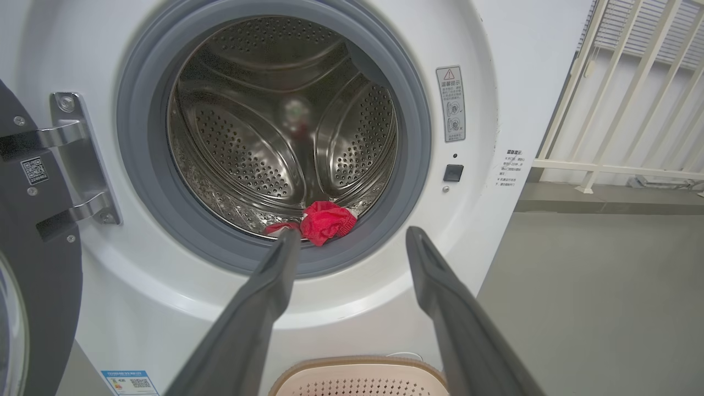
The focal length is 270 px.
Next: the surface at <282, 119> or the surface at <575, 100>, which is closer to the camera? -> The surface at <282, 119>.
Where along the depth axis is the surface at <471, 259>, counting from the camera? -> Approximately 395 mm.
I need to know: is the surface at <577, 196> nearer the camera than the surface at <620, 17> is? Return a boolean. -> False
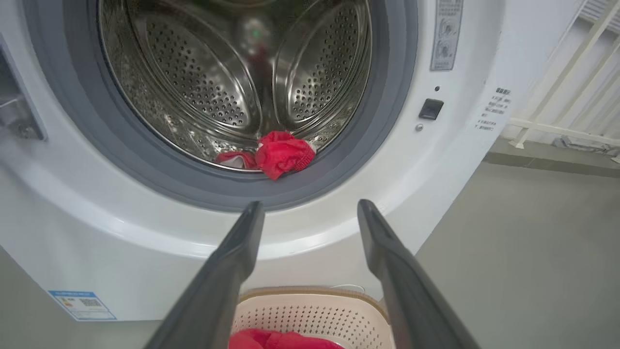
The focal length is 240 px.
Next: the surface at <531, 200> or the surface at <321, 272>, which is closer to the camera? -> The surface at <321, 272>.
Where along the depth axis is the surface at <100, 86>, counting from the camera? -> Approximately 229 mm.
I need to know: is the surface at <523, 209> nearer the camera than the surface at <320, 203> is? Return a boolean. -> False
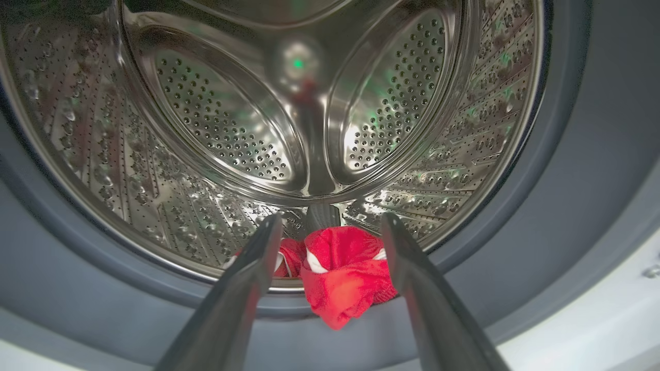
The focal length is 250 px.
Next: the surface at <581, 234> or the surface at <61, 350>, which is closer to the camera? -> The surface at <581, 234>.
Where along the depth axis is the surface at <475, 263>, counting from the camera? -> Approximately 150 mm.
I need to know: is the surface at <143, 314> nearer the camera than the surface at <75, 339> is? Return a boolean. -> False
